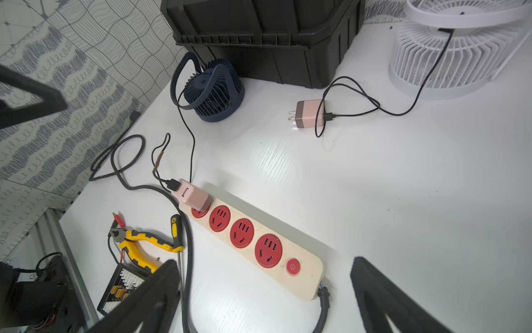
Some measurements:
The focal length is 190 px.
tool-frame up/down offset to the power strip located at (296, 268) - 11.4 cm down.
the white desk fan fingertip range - 34.2 cm.
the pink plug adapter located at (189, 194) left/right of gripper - Left.
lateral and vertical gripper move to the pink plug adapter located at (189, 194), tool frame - 10.8 cm left; 6.8 cm down.
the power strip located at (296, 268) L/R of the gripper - Right.
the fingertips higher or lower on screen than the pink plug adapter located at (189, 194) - Lower.
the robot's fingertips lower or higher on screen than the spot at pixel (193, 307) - Higher.
